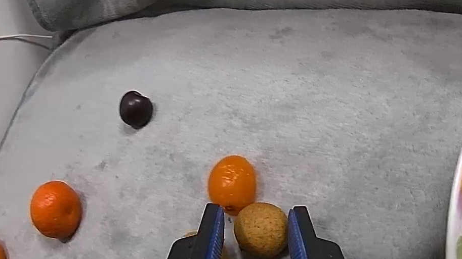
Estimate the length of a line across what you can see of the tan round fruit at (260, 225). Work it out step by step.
Actual span ≈ 2.3 cm
Endpoints: (260, 202), (260, 256)
Span in the image = 256 − 202 = 54 px
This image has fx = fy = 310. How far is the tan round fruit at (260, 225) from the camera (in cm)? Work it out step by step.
Depth = focal length × actual span ÷ span in the image = 310 × 2.3 ÷ 54 = 13.2 cm
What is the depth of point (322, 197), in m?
0.14
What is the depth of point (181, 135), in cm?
19.0
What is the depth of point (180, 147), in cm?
18.6
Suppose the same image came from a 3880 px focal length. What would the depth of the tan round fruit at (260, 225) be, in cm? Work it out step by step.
Depth = focal length × actual span ÷ span in the image = 3880 × 2.3 ÷ 54 = 165.3 cm
